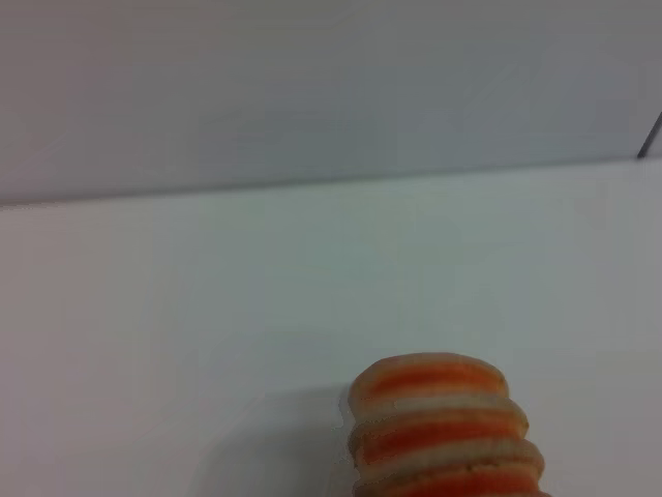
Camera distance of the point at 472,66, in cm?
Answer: Estimated at 33cm.
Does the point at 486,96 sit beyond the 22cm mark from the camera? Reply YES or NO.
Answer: YES
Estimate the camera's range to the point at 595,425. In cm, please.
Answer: About 27cm from the camera.
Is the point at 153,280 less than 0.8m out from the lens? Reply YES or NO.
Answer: YES
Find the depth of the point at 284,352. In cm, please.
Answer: It's 30cm away.
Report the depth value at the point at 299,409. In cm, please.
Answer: Estimated at 28cm.
